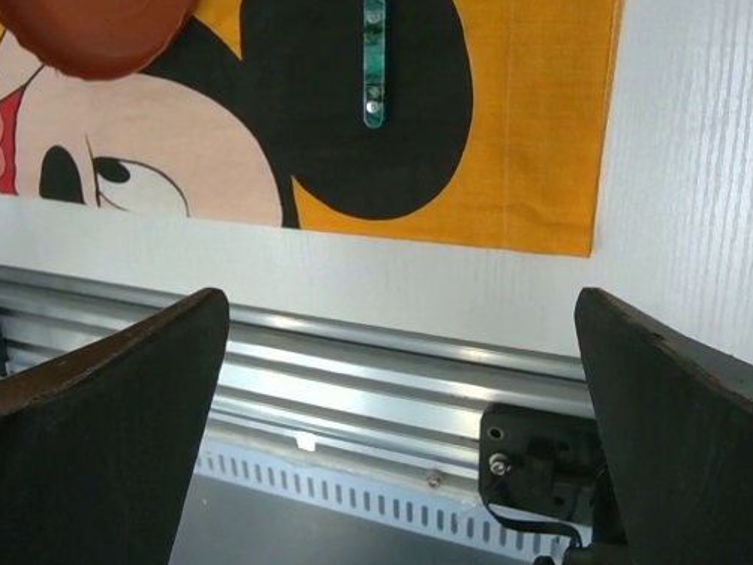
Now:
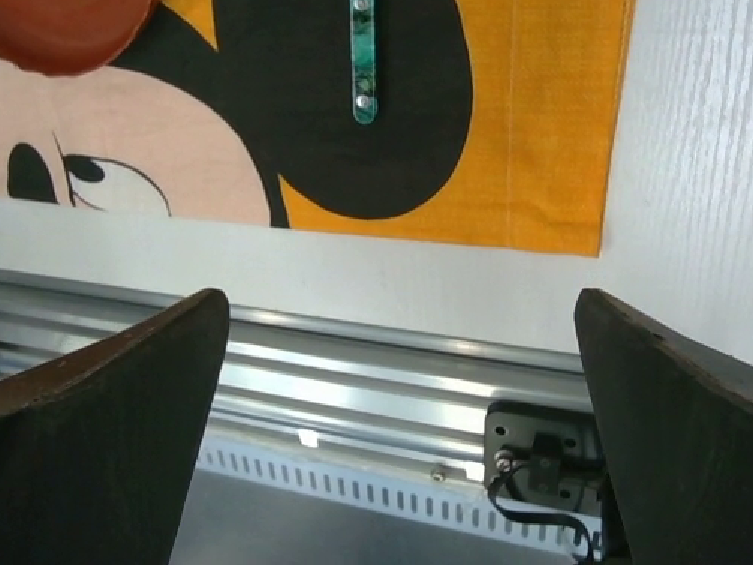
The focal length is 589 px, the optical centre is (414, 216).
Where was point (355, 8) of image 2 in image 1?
[368, 21]
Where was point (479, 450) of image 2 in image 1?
[475, 455]
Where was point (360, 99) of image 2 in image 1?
[369, 105]
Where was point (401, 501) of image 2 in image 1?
[397, 510]
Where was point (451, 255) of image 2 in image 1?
[450, 256]
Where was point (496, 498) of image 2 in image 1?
[490, 505]
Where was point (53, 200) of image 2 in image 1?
[80, 200]
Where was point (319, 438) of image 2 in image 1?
[316, 442]
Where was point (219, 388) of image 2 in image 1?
[219, 389]
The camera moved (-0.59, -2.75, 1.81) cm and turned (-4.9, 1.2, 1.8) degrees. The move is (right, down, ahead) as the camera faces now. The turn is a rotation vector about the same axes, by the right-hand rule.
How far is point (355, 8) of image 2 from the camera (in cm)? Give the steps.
Same point in image 1: (368, 21)
Lens distortion: small
Without the rotation = (368, 21) rotated by (4.9, -1.2, -1.8) degrees = (347, -35)
Disparity in y = -35 - 8 = -43 px
Pixels from centre = -35 - 216 = -251 px
Depth = (focal length · move down - pixels from centre · move ahead) / disparity = (589 · (-2.75) - (-251) · 1.81) / (-43) = (-1619.75 - (-454.31)) / (-43) = -1165.44 / (-43) = 27.1 cm
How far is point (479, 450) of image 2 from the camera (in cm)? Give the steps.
Same point in image 1: (475, 455)
Lens distortion: small
Without the rotation = (475, 455) rotated by (4.9, -1.2, -1.8) degrees = (467, 396)
Disparity in y = 396 - 450 = -54 px
Pixels from centre = 396 - 216 = 180 px
Depth = (focal length · move down - pixels from centre · move ahead) / disparity = (589 · (-2.75) - 180 · 1.81) / (-54) = (-1619.75 - 325.8) / (-54) = -1945.55 / (-54) = 36.0 cm
